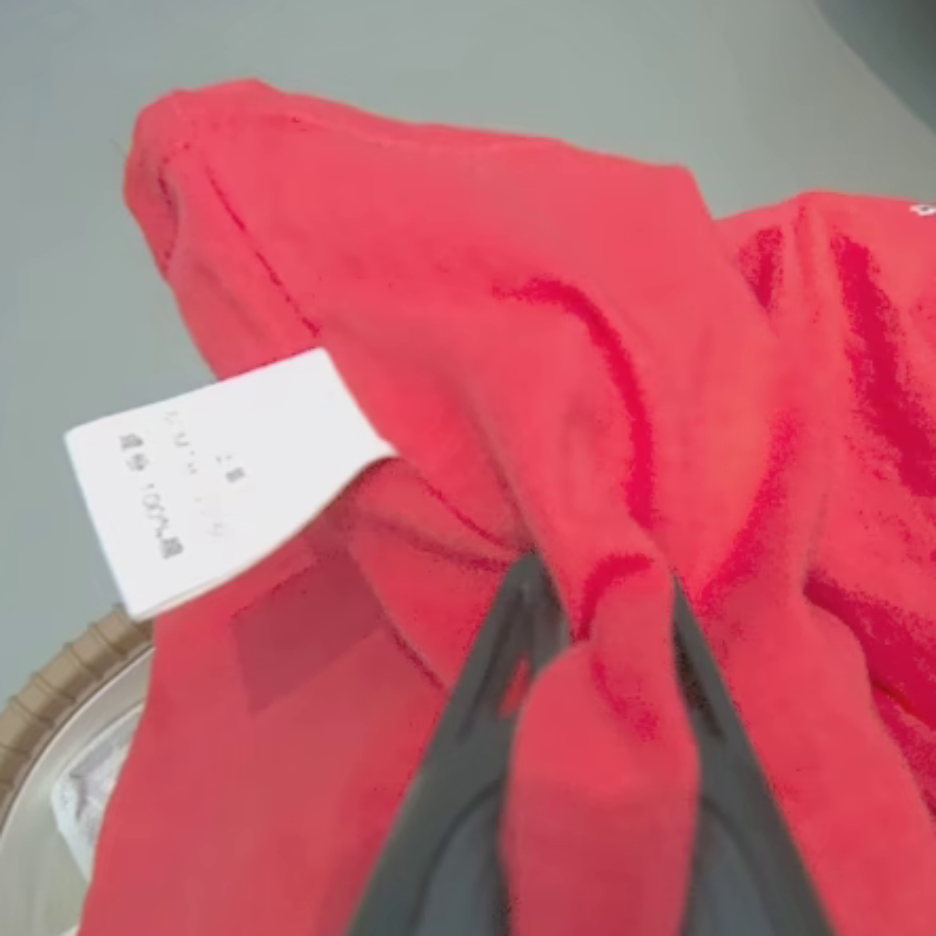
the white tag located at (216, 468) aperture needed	1.3 inches
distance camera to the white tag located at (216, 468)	4.6 inches
